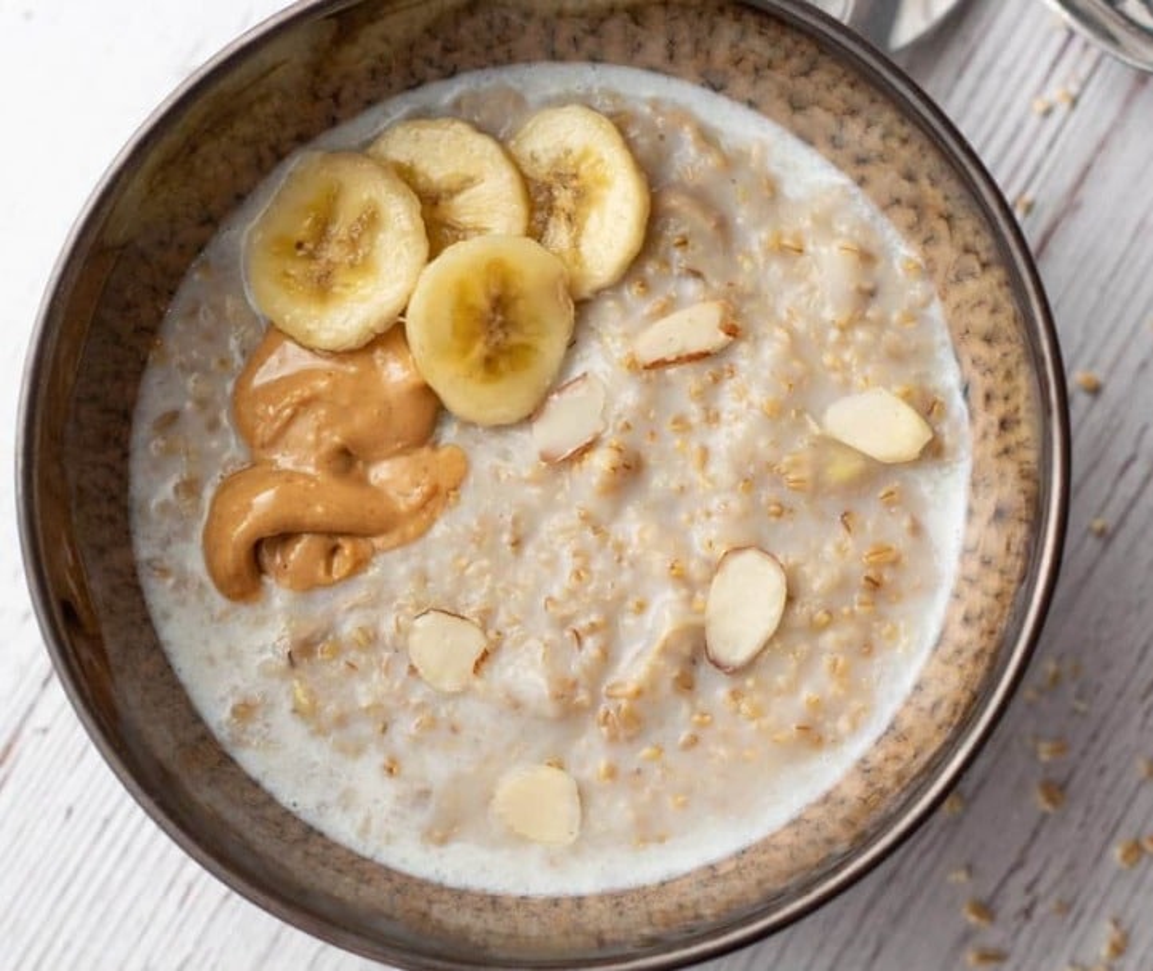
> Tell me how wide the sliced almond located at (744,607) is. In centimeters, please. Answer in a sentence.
I'd say 1.2cm.
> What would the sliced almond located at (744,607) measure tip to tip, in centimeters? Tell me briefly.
close to 2.0cm
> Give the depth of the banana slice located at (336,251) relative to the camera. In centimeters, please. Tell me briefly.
Roughly 38.8cm.
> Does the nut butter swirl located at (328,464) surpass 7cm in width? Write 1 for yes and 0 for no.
0
